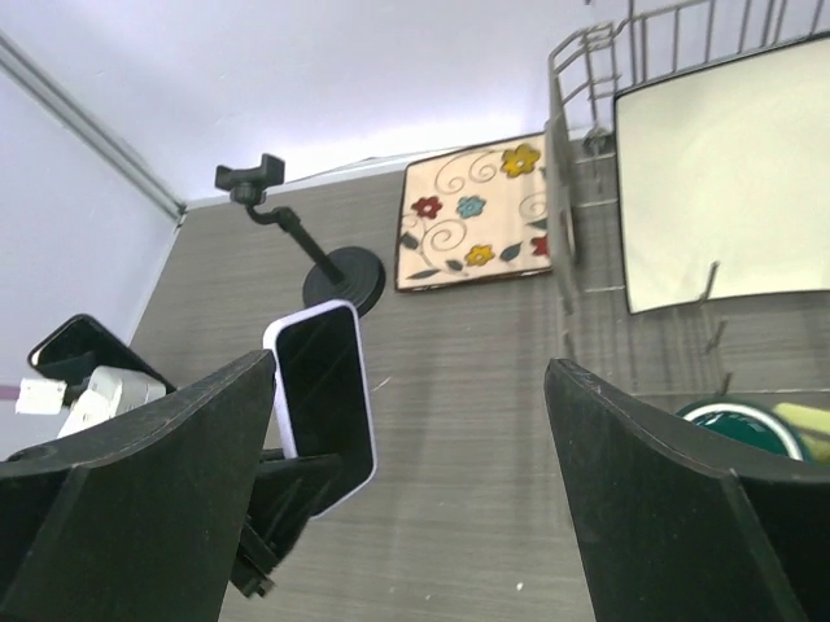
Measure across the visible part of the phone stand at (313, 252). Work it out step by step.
True size ≈ 22.3 cm
Endpoints: (228, 167), (369, 308)
Size in the image = √((369 - 228)² + (308 - 167)²) = 199 px
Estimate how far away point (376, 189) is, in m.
0.723
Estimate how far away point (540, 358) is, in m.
0.510
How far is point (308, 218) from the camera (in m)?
0.745
